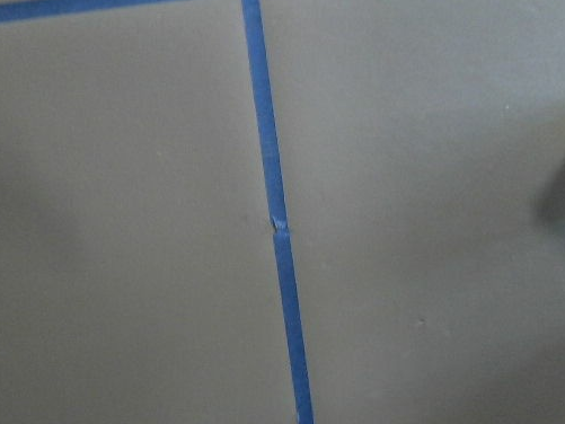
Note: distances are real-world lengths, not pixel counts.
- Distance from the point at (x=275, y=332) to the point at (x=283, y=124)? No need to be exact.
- Roughly 121 millimetres
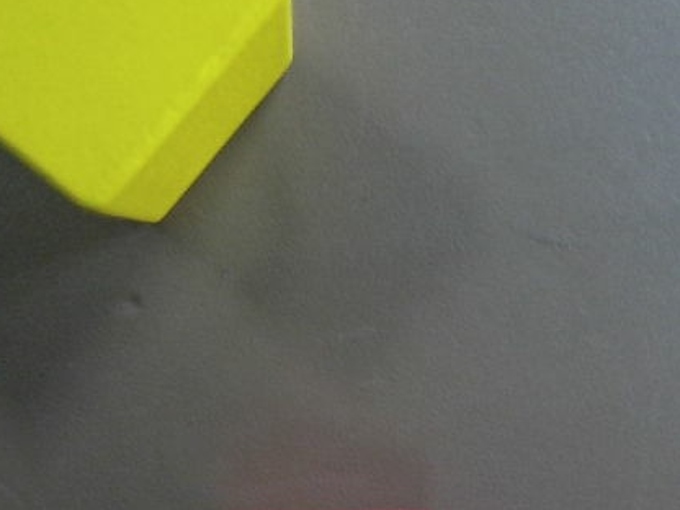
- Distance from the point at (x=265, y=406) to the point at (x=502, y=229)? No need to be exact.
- Roughly 66 millimetres
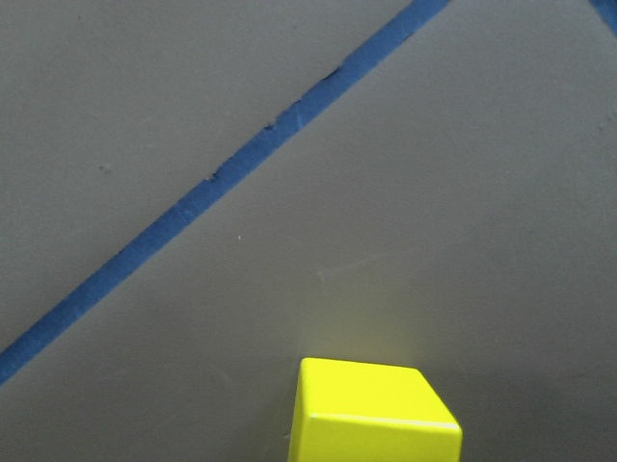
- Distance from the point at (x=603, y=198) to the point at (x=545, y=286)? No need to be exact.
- Roughly 43 millimetres
